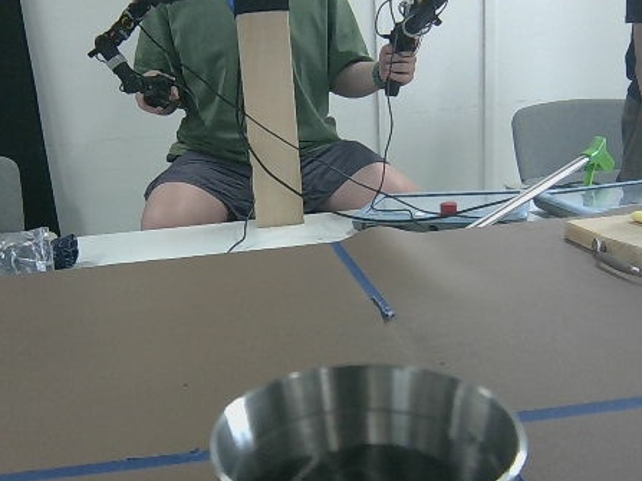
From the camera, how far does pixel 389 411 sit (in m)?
0.126

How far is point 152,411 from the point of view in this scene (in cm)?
36.1

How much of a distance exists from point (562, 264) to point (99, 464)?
416 mm

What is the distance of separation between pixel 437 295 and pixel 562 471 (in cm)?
24.5

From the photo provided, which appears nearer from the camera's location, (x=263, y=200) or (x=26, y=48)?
(x=263, y=200)

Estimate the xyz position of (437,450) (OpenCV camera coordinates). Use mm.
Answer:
(21, 38, 121)

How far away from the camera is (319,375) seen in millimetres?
126

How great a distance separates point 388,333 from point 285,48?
90.6 centimetres

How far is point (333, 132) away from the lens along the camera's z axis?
1685 millimetres

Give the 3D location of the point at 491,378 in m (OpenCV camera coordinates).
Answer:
(0.095, 0.077, 0.375)

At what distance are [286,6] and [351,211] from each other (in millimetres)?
414

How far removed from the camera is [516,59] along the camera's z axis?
2669 millimetres

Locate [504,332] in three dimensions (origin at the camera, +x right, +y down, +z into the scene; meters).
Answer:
(0.119, 0.060, 0.439)

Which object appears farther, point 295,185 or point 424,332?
point 295,185

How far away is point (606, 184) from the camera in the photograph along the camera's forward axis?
130.6cm

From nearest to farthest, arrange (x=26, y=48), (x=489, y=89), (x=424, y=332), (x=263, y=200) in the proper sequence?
(x=424, y=332), (x=263, y=200), (x=26, y=48), (x=489, y=89)

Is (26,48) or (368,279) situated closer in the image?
(368,279)

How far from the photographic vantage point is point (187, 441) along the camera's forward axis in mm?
327

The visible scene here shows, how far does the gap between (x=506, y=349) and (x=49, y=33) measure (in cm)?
229.5

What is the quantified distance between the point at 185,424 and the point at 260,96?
0.985 metres

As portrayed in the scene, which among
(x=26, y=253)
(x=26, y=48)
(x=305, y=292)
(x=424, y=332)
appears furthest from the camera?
(x=26, y=48)

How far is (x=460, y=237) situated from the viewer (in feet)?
2.278

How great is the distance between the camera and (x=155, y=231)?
4.406 ft
